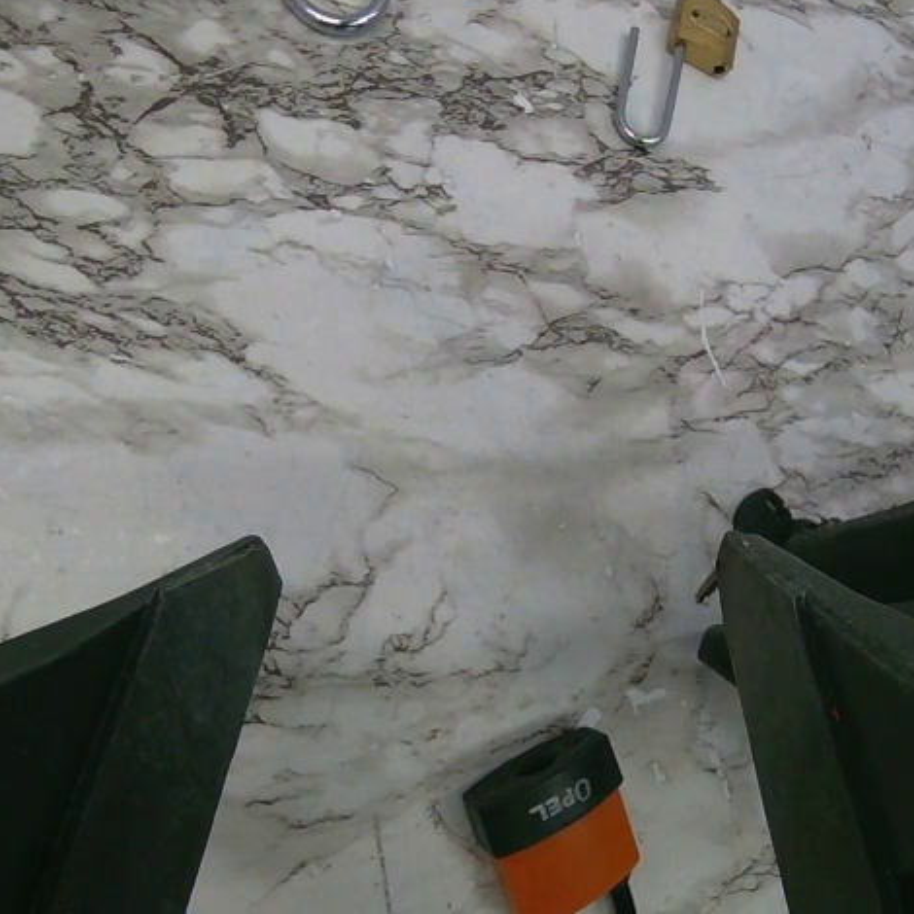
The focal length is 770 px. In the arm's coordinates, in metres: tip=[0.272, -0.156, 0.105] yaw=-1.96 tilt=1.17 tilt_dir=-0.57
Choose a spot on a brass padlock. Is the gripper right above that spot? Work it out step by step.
Brass padlock: at (704, 24)
Spot straight below the gripper: (385, 590)
Error right in the image ≈ 0.121 m
Error up in the image ≈ 0.240 m
Image right, in the arm's axes = (cos(yaw), sin(yaw)) = (cos(-1.96), sin(-1.96)) = (-0.379, -0.925)
Image up, in the arm's axes = (-sin(yaw), cos(yaw)) = (0.925, -0.379)
Move = error right * image right + error up * image up = 0.121 * (-0.379, -0.925) + 0.240 * (0.925, -0.379) = (0.176, -0.203) m
Target = tip + move = (0.272, -0.156) + (0.176, -0.203) = (0.448, -0.359) m
Distance to move = sqrt(0.176^2 + (-0.203)^2) = 0.269 m
Lined up (within 0.02 m)? 0.269 >= 0.02, so no
